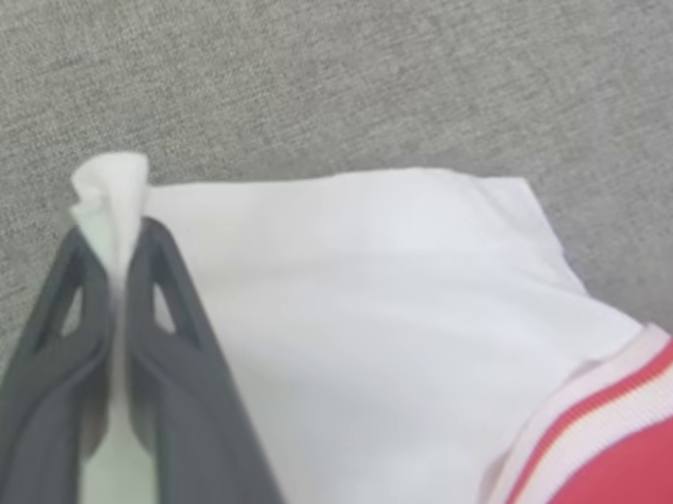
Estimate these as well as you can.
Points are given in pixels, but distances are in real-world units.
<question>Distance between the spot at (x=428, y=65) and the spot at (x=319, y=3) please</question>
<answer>Estimated: 0.031 meters.</answer>
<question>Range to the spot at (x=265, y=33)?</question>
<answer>Maybe 0.169 meters.</answer>
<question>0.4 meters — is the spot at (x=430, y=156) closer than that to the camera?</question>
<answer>Yep</answer>
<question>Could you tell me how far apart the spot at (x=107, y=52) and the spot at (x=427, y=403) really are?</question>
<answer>They're about 0.107 meters apart.</answer>
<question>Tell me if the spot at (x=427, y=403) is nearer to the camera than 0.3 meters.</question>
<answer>Yep</answer>
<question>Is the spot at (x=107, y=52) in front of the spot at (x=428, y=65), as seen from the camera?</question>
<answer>Yep</answer>
